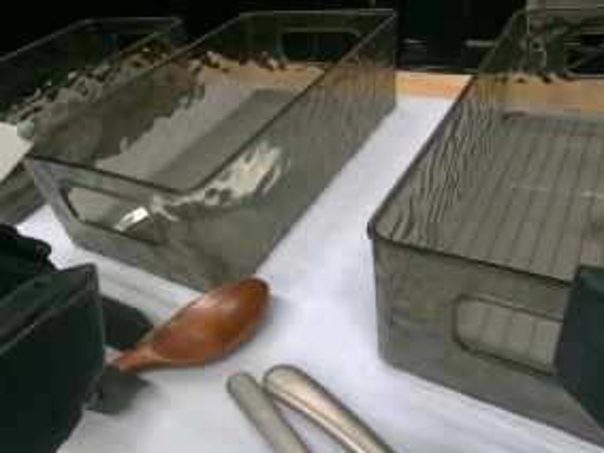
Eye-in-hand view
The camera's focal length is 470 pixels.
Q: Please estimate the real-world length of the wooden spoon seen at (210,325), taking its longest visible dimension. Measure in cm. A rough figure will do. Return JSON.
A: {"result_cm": 8}
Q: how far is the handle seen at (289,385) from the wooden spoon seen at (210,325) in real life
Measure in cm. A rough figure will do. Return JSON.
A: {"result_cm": 5}
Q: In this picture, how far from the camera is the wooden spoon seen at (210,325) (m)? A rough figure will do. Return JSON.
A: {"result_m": 0.23}
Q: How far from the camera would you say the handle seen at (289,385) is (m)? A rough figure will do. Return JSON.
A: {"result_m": 0.21}
